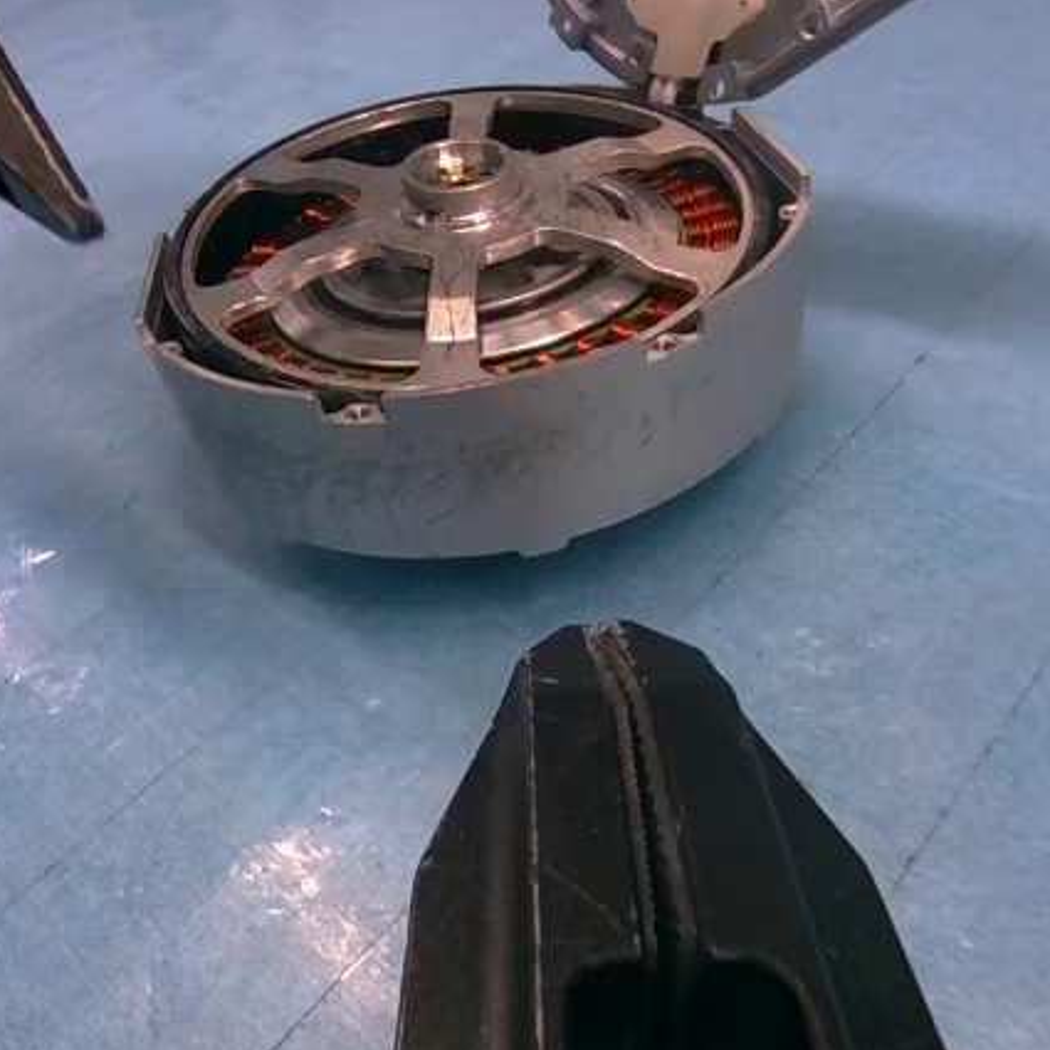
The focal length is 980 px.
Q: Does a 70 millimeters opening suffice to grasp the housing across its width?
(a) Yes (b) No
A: (b) No
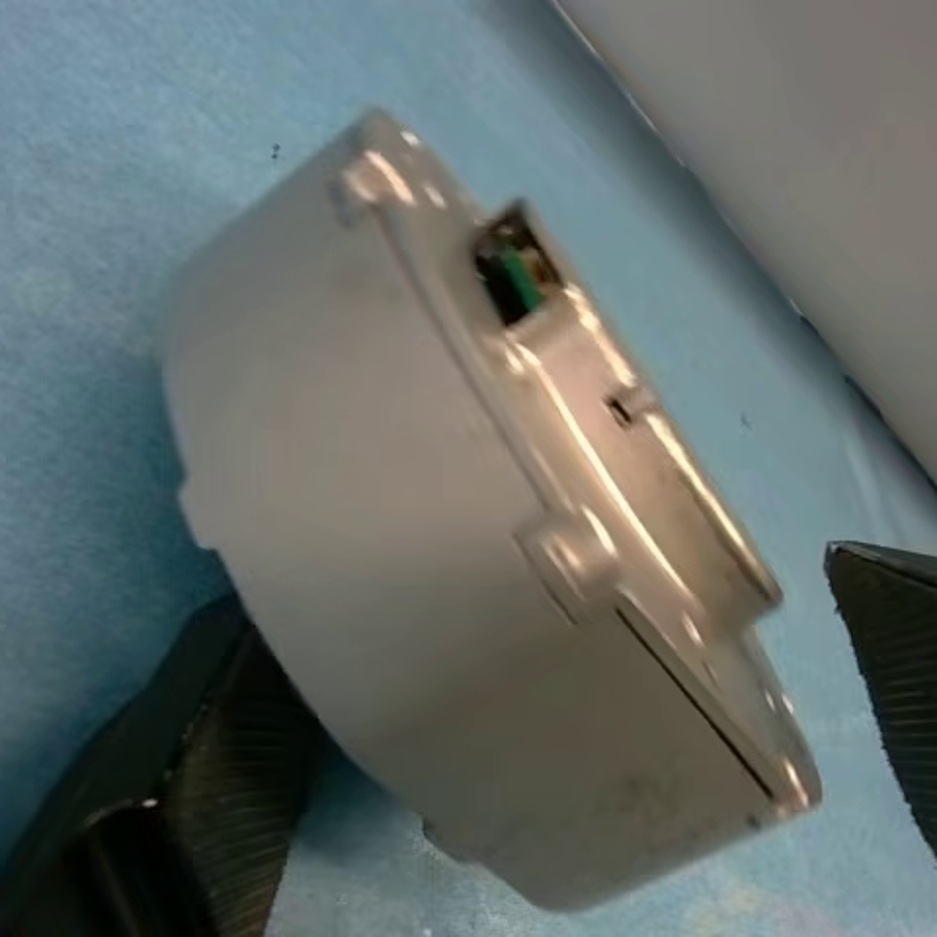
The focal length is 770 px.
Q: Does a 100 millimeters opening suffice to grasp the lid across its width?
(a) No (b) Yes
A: (b) Yes
